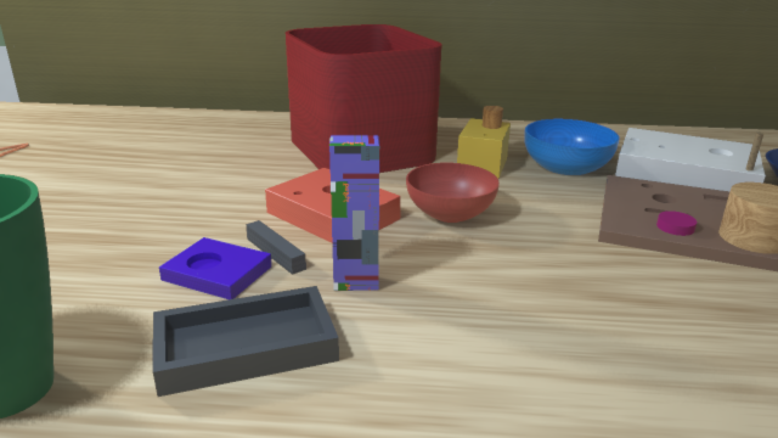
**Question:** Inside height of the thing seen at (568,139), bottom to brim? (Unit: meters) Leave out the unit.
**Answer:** 0.036

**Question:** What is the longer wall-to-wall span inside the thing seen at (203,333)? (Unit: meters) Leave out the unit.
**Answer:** 0.096

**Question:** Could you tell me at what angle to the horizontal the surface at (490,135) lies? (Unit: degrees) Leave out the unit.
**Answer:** 4

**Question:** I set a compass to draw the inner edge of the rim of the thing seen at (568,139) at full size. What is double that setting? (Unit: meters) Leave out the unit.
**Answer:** 0.097

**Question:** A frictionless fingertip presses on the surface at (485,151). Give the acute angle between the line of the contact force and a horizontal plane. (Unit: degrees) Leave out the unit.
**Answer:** 0

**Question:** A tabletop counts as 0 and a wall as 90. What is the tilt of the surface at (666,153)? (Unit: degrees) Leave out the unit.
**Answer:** 2

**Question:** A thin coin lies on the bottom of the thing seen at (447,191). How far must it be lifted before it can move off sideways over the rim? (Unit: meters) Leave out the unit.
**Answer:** 0.031

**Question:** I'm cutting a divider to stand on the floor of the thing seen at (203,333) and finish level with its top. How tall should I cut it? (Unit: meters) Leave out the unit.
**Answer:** 0.012

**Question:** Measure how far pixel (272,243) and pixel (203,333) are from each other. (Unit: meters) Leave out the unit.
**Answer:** 0.115

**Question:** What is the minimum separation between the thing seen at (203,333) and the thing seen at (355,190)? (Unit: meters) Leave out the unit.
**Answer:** 0.024

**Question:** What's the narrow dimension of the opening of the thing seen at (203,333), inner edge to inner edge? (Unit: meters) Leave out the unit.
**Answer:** 0.049

